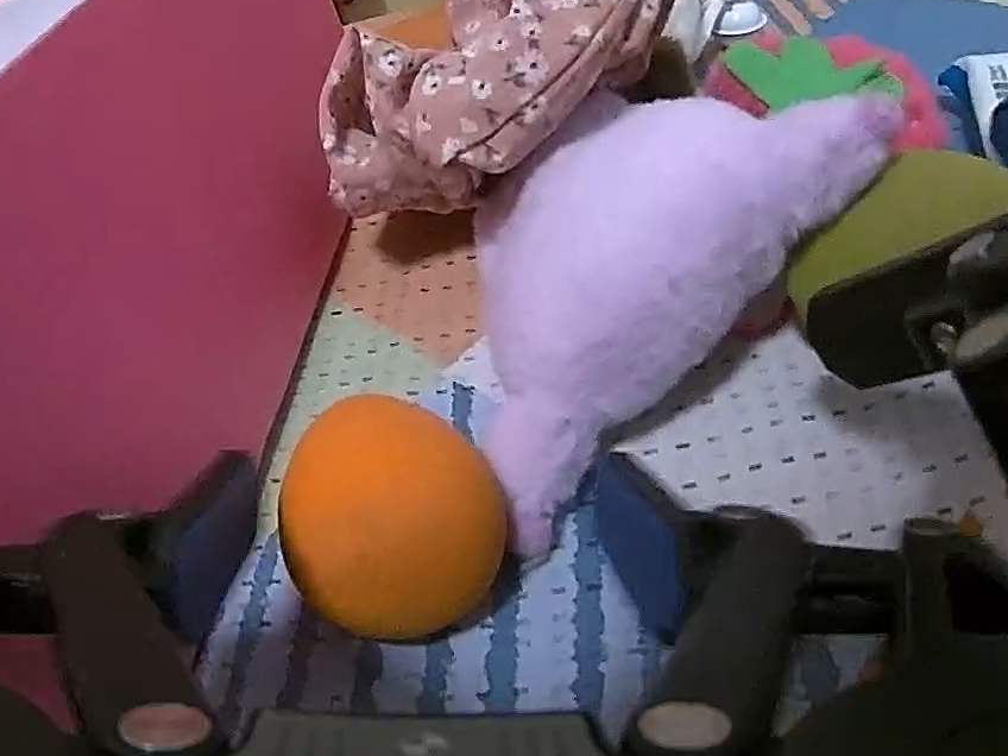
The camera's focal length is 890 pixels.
grip width for the orange soft ball at column 392, row 514	4.0 centimetres
the pink box at column 23, row 266 distance from lens	13.8 centimetres
the orange soft ball at column 392, row 514 observed depth	14.1 centimetres
